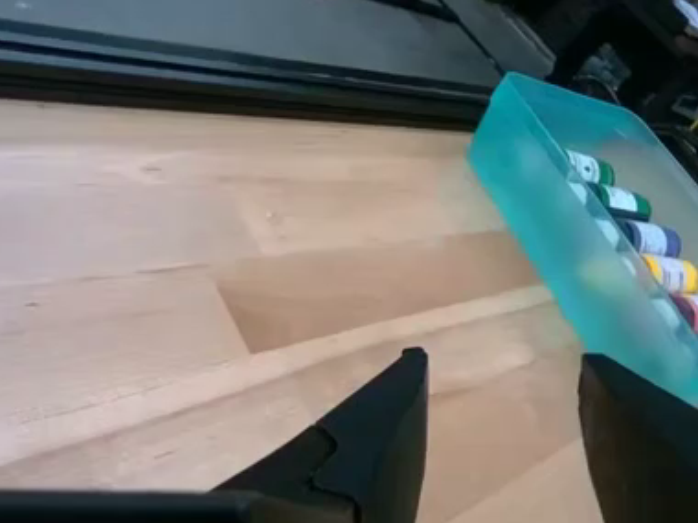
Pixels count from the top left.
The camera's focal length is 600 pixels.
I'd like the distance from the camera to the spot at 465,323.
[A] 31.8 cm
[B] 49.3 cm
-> [A] 31.8 cm
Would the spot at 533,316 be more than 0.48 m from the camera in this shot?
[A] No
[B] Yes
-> [A] No
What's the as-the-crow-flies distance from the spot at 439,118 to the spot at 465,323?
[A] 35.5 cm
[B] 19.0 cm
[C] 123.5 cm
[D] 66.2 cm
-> [B] 19.0 cm
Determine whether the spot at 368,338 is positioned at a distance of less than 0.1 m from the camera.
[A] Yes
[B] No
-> [B] No
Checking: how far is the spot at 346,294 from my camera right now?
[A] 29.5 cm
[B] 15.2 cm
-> [A] 29.5 cm
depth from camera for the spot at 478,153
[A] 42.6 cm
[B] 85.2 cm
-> [A] 42.6 cm
